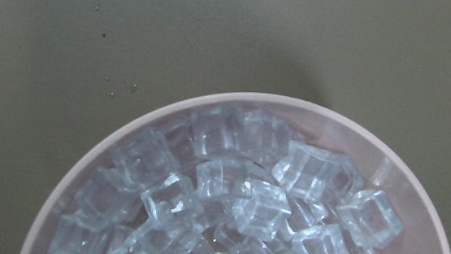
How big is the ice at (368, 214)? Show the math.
Actual size ≈ 3.1 cm
Edges: (355, 195), (388, 244)
Apparent size = √((388 − 355)² + (244 − 195)²) = 59 px
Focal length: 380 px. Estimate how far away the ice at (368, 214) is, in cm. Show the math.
Depth = focal length × actual size ÷ apparent size = 380 × 3.1 ÷ 59 = 20.0 cm
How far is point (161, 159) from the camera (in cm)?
19.3
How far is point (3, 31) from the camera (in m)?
0.25
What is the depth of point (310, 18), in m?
0.26
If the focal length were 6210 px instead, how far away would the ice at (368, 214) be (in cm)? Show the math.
Depth = focal length × actual size ÷ apparent size = 6210 × 3.1 ÷ 59 = 326.3 cm
